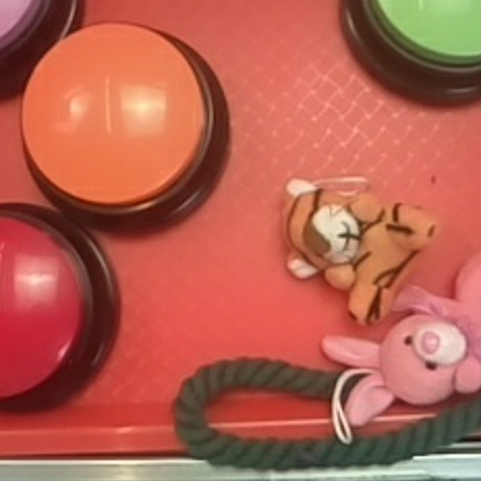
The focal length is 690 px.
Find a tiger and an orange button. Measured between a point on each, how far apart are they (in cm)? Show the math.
Tiger: at (355, 241), depth ≈ 26.0 cm
Orange button: at (119, 115), depth ≈ 25.7 cm
Difference in the image plane ≈ 10.1 cm
Depth difference = 26.0 − 25.7 = 0.3 cm
Straight-line distance = √(difference in the image plane² + depth difference²) = √(10.1² + 0.3²) = 10.1 cm
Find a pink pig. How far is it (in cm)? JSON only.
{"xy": [434, 338], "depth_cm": 26.1}
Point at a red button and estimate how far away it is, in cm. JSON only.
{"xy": [1, 305], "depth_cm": 25.6}
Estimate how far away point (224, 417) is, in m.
0.28
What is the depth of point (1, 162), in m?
0.29
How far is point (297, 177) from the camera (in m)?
0.29
